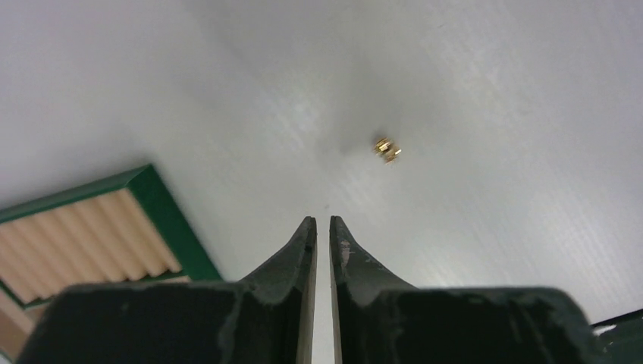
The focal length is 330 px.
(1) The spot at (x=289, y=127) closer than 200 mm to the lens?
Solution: yes
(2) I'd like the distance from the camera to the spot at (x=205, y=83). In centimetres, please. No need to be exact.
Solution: 17 cm
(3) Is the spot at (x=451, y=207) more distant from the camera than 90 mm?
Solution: yes
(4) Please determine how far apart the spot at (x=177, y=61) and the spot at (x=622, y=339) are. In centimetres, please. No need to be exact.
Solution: 32 cm
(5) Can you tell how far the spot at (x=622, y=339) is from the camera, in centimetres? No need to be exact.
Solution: 21 cm
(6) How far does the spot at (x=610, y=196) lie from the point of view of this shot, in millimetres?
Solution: 169 mm
